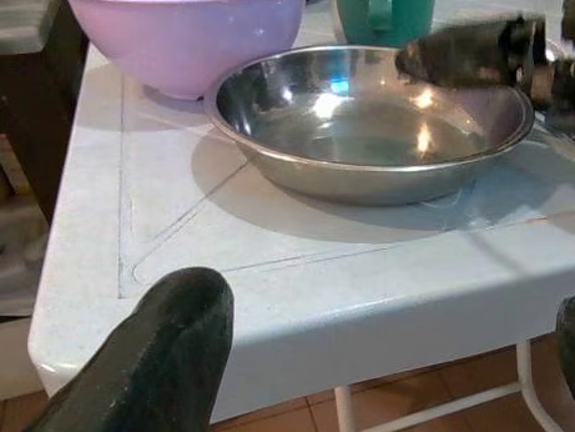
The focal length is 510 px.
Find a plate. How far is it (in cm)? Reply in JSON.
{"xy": [357, 122], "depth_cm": 29.2}
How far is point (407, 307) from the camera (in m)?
0.190
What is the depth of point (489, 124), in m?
0.271
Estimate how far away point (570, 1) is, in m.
0.215
